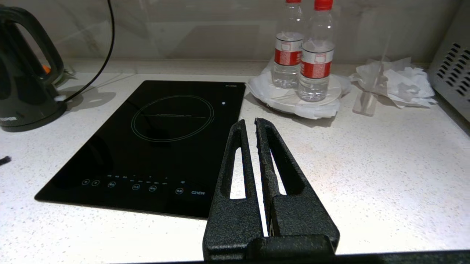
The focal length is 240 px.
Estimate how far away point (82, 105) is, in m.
0.623
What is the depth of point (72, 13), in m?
0.685
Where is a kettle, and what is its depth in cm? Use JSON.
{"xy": [18, 73], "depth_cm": 49.3}
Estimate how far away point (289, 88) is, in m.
0.582
